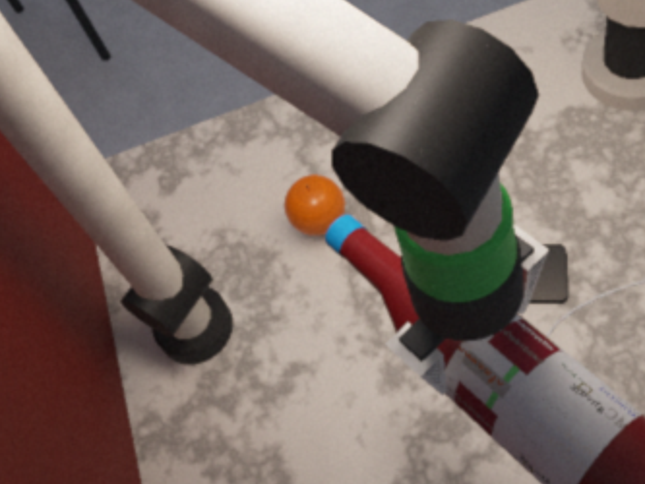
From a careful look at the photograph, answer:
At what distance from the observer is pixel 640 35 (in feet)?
3.399

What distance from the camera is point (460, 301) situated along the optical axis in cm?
48.3

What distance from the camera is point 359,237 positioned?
67.1 cm

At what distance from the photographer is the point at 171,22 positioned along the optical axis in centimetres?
40.0

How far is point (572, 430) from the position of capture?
1.766ft

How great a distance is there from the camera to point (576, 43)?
119.9 centimetres

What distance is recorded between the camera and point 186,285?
0.979m

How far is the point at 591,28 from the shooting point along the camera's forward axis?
120.8 centimetres

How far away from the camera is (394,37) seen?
39.1cm
